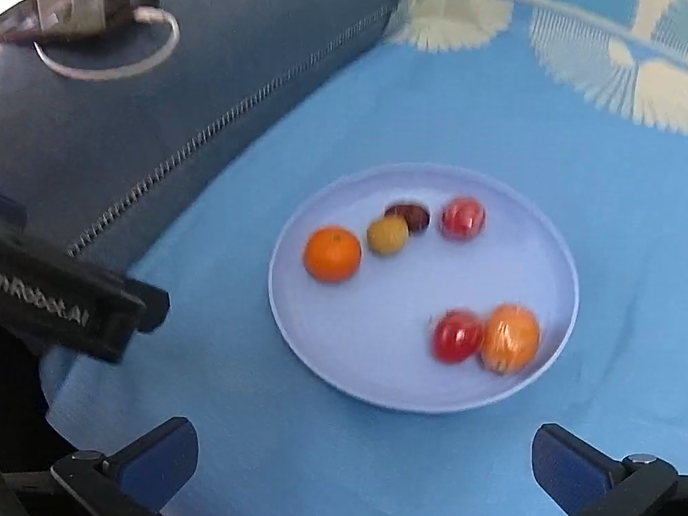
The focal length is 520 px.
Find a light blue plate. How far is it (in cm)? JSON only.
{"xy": [364, 331], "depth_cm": 32.8}
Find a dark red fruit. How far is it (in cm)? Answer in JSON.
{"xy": [460, 331], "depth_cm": 30.1}
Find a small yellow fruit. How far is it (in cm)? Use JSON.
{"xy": [387, 235], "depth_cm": 35.8}
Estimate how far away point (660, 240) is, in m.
0.372
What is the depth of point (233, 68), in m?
0.397
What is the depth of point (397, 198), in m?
0.390
